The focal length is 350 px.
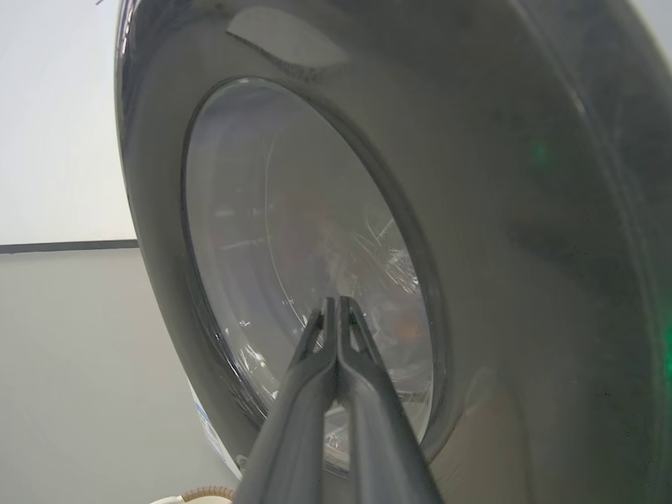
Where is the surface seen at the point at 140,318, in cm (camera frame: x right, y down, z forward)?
(-59.1, 20.1, 102.0)

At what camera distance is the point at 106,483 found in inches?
22.50

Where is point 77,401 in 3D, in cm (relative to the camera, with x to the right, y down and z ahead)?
(-57.0, 33.0, 72.9)

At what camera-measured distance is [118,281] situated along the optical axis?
1233 millimetres

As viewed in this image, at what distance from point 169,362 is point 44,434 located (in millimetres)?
273

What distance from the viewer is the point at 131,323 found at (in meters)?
1.00

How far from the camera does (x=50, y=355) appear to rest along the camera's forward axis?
2.834 ft

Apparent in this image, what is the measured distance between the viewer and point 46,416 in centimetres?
68.8

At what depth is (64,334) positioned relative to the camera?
3.095ft

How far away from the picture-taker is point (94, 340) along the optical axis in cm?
92.3

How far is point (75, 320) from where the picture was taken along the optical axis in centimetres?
100.7

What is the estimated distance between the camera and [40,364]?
0.83 metres

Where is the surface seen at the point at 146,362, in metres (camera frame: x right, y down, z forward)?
(-0.476, 0.278, 0.848)
